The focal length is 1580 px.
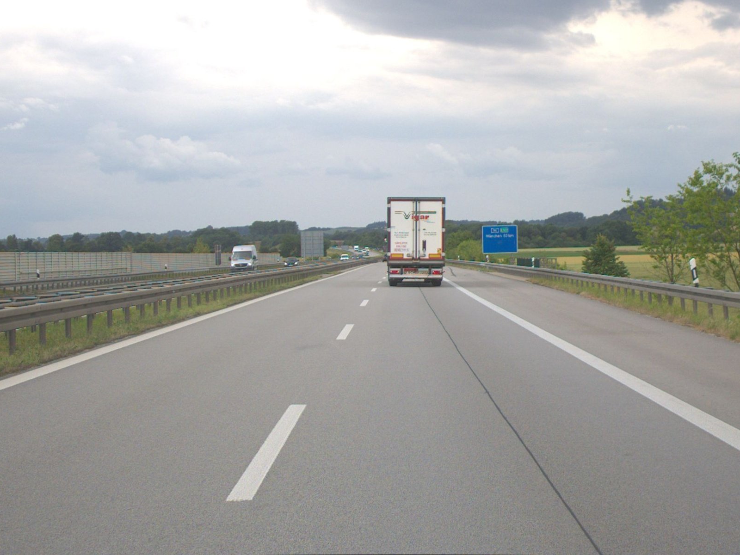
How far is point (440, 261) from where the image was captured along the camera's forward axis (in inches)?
2754

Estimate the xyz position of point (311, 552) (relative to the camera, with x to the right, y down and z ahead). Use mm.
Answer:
(-298, 1379, 7995)

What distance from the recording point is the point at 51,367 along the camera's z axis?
2035 centimetres

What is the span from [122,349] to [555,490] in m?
14.8

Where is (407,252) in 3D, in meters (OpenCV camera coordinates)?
(1.67, -1.10, 69.95)

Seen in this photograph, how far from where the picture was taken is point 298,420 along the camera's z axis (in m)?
14.2

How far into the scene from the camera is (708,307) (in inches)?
1466

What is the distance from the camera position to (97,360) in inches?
867

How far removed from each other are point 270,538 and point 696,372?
490 inches

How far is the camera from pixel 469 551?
8.05m

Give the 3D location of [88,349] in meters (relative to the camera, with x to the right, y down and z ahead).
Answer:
(-4.27, 1.09, 24.07)

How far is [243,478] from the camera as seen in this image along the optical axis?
10519 millimetres

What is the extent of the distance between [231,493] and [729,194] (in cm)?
4774

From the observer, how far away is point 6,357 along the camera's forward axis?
22.0m

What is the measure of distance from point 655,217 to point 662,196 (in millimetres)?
2191

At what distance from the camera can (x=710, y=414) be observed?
1495cm

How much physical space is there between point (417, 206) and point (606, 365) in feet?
160
